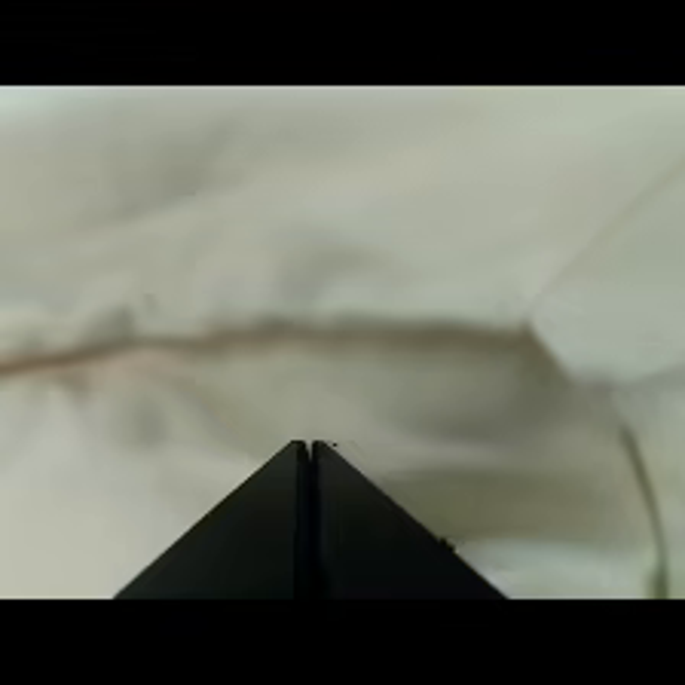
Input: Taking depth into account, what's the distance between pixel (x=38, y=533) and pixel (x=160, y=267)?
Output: 88 mm
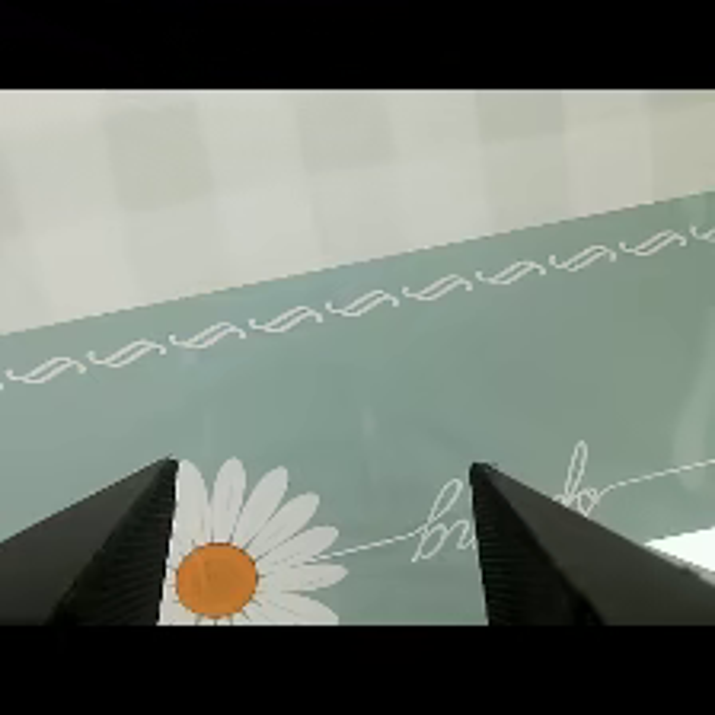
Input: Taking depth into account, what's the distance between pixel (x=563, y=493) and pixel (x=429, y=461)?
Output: 70 mm
